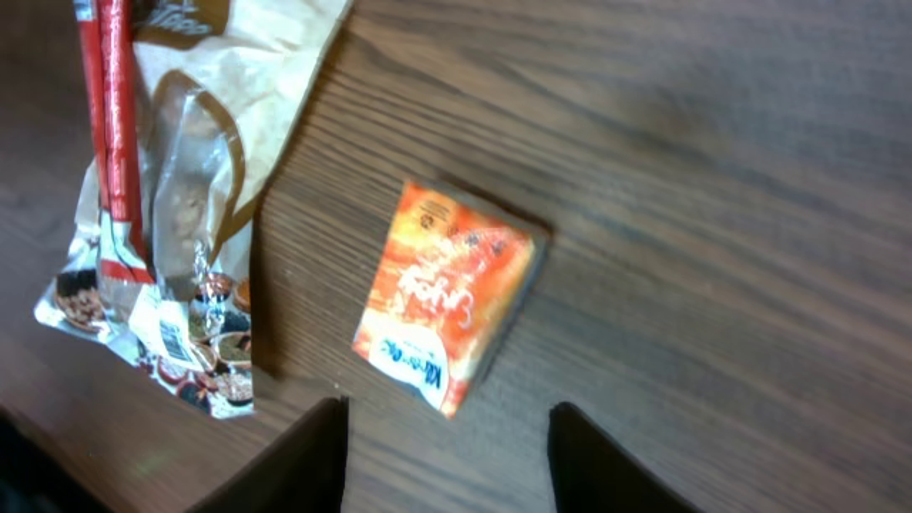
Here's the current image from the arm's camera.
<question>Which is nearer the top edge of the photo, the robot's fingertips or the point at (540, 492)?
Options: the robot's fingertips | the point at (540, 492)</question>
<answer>the robot's fingertips</answer>
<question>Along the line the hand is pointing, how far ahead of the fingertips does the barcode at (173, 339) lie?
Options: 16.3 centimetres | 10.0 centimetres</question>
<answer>10.0 centimetres</answer>
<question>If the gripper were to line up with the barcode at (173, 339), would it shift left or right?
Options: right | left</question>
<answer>left</answer>
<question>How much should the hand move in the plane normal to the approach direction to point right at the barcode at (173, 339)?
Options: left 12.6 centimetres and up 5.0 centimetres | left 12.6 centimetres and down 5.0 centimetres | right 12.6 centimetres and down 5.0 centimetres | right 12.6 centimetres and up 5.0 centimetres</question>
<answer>left 12.6 centimetres and down 5.0 centimetres</answer>
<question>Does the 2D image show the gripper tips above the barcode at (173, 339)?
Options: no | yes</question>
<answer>no</answer>
